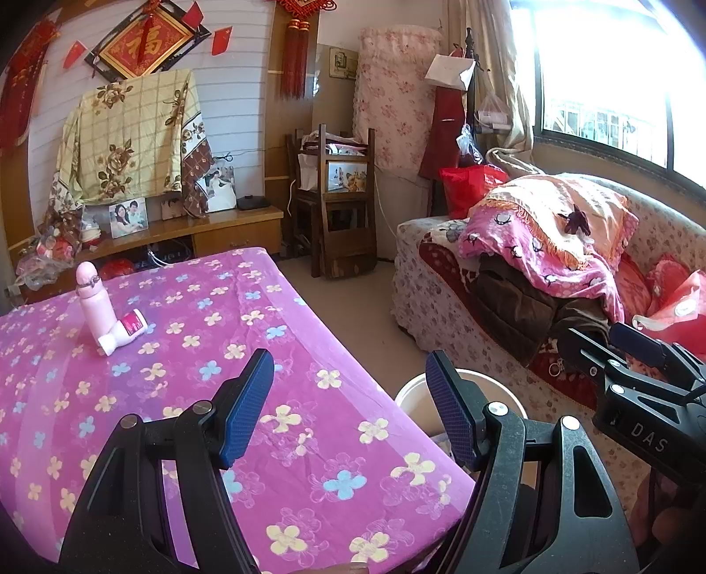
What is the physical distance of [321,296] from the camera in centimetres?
147.4

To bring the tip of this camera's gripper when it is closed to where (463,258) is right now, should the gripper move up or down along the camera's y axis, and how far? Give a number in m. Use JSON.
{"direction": "up", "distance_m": 0.125}

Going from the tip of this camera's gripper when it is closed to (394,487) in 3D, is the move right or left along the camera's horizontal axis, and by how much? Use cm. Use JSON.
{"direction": "right", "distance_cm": 4.9}

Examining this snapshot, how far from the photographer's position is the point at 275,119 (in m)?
1.527

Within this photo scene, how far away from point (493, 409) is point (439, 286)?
2.824 ft

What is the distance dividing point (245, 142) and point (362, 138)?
76.8cm

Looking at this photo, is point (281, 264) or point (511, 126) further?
point (281, 264)

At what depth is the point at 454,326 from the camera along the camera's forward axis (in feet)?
2.844

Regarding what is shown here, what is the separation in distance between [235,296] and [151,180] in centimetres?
125.6

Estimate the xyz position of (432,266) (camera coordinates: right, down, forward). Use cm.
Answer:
(26.9, -7.4, 85.3)

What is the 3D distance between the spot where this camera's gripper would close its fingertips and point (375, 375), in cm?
89.7

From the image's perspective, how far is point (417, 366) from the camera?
3.337 ft

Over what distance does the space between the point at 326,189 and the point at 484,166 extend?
873mm

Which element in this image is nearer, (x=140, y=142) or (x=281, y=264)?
(x=140, y=142)

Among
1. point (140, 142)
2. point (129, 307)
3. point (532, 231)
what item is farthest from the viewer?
point (140, 142)

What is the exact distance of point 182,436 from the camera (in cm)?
6.1

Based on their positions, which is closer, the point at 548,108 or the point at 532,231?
the point at 532,231

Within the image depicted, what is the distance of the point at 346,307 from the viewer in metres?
1.390

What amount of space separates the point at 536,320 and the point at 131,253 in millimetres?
1859

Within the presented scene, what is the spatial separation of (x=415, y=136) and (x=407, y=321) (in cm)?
119.7

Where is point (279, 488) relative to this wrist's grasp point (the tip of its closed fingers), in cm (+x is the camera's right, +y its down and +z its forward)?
(-7.4, 17.6, 9.5)

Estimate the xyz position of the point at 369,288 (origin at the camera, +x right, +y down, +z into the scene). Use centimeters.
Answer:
(11.5, -0.2, 157.4)

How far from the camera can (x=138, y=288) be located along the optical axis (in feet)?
1.887

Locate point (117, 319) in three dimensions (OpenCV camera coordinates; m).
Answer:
(-0.534, 0.069, 0.454)

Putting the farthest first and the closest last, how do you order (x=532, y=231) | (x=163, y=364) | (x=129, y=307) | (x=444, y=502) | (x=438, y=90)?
1. (x=438, y=90)
2. (x=532, y=231)
3. (x=129, y=307)
4. (x=163, y=364)
5. (x=444, y=502)

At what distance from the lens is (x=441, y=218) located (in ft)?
3.548

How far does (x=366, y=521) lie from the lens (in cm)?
19.6
